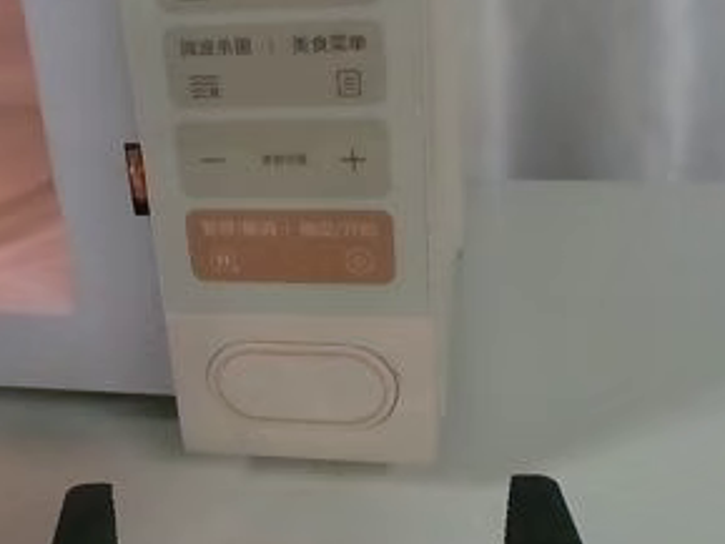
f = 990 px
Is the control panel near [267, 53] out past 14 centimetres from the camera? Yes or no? yes
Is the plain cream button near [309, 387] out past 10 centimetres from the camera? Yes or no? yes
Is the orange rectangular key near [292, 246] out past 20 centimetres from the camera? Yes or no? yes
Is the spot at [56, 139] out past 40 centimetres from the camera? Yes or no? no
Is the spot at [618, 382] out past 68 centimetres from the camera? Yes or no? no
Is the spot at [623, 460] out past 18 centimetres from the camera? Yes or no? yes
